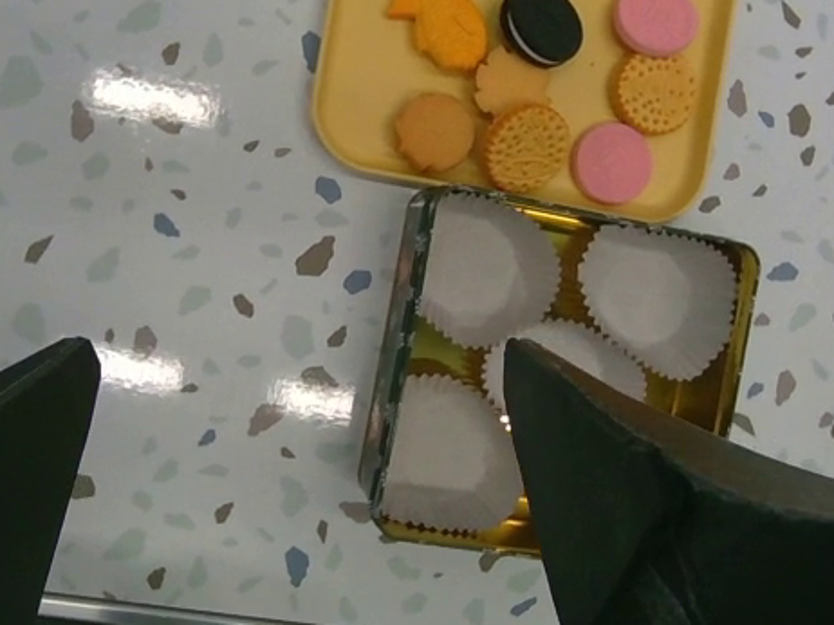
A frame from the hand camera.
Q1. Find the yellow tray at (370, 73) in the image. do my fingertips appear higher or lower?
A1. lower

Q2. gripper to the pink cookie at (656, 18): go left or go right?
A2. right

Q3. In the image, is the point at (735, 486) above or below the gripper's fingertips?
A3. below

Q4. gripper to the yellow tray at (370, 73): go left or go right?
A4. right

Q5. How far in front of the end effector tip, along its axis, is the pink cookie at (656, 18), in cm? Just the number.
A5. 25.5

